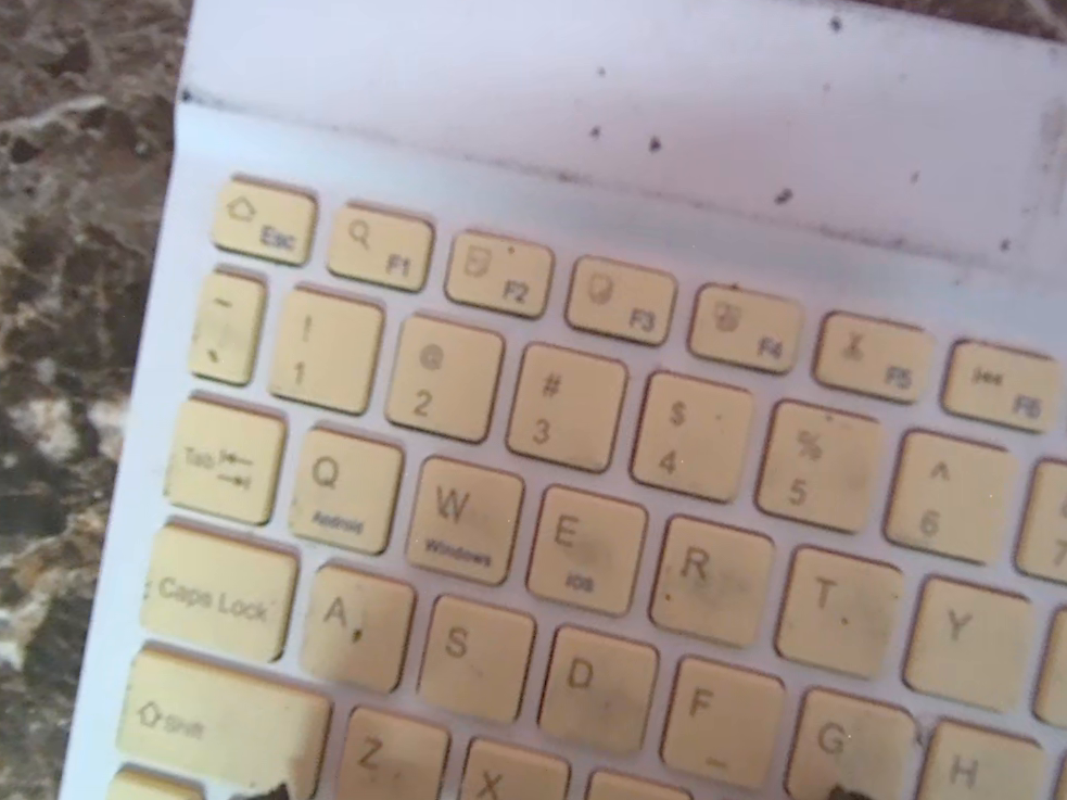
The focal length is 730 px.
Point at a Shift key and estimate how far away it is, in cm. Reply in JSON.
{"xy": [227, 726], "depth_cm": 10.1}
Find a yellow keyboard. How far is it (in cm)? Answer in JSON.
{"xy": [633, 518], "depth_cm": 9.7}
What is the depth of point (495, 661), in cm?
9.9
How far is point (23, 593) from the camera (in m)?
0.109
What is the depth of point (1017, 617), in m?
0.094
